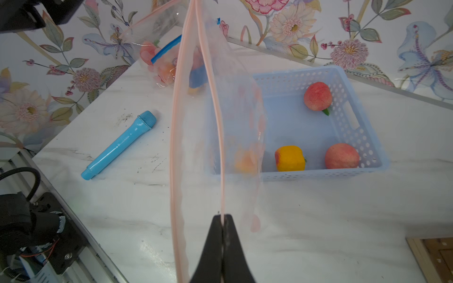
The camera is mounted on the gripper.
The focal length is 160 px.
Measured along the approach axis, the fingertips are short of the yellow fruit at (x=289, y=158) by 9 in.
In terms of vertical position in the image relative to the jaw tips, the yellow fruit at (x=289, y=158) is further up.
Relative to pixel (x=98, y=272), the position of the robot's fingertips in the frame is higher.
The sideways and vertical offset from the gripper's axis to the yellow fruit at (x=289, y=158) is 6 in right and 4 in down.
